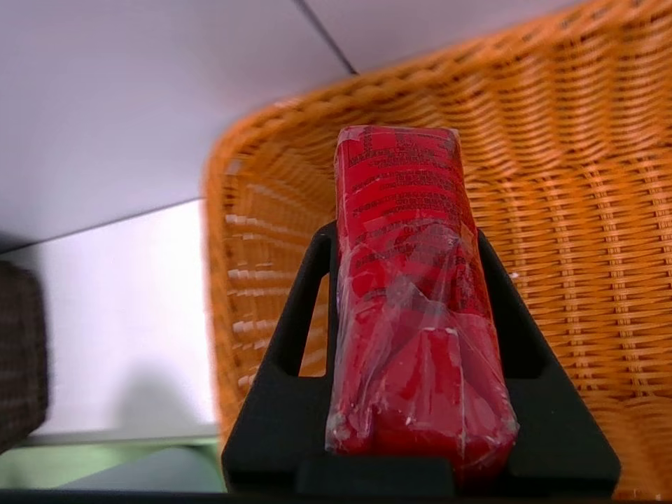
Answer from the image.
Between the spot at [143, 143] and the spot at [148, 415], which is at greater depth? the spot at [148, 415]
So how far away from us is the spot at [614, 387] in this picture? 0.214 m
I'm trying to tell which is farther from the camera, the spot at [652, 474] or the spot at [538, 176]. the spot at [538, 176]
